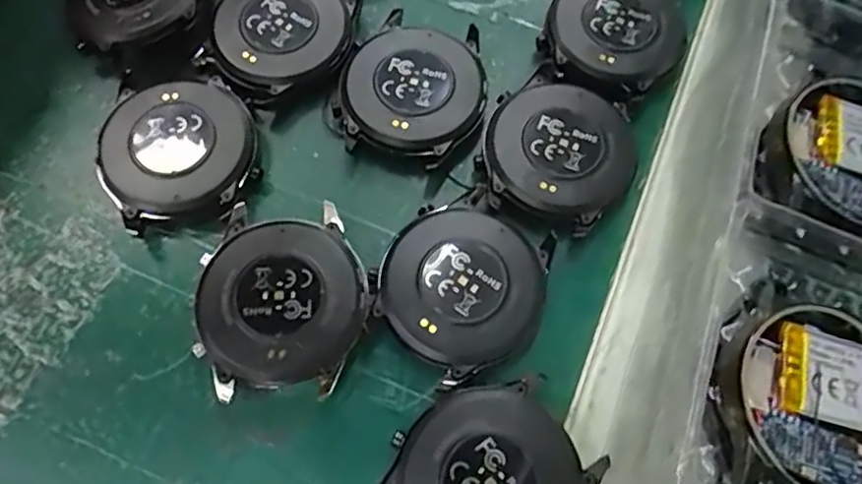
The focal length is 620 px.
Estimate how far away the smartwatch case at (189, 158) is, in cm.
18.3
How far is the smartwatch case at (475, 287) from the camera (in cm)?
16.9
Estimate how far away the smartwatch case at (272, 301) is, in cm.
16.7
